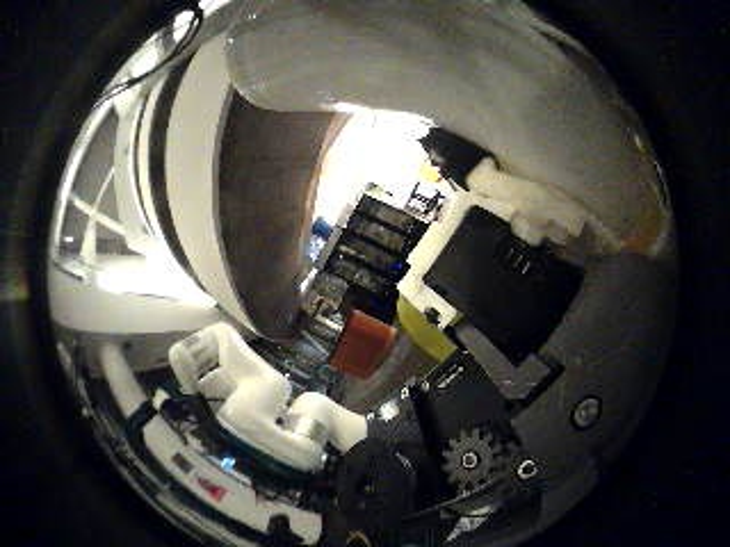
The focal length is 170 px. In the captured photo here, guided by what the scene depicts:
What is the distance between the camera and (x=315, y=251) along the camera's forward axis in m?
4.252

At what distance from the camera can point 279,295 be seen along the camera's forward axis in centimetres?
342.8

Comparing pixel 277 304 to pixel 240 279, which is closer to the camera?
pixel 240 279

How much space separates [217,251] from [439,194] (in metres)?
4.552

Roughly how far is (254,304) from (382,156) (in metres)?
4.239

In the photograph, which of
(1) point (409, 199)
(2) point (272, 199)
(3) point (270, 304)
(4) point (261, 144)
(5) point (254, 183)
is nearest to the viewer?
(4) point (261, 144)

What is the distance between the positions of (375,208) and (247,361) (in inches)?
146.82

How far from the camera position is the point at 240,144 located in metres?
1.101

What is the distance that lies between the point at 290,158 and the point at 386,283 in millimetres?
2925

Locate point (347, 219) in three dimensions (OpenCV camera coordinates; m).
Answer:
(-0.321, -1.035, 3.555)

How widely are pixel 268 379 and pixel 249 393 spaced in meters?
0.051

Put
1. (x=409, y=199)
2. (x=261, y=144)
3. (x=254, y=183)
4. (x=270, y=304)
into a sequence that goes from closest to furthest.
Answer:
(x=261, y=144), (x=254, y=183), (x=270, y=304), (x=409, y=199)

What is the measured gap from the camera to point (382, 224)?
11.907 ft

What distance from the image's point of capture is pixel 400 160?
376.7 centimetres

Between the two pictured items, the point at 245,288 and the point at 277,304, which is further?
the point at 277,304

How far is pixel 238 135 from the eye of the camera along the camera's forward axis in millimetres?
1007

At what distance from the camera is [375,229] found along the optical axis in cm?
369.2

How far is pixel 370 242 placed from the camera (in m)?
3.616

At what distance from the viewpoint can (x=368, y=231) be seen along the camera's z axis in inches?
145.72

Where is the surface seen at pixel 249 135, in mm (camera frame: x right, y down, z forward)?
(-1018, -1202, 1116)

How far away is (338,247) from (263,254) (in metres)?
1.697

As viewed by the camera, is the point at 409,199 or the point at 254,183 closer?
the point at 254,183

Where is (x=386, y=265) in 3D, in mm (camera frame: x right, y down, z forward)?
(507, -81, 3728)
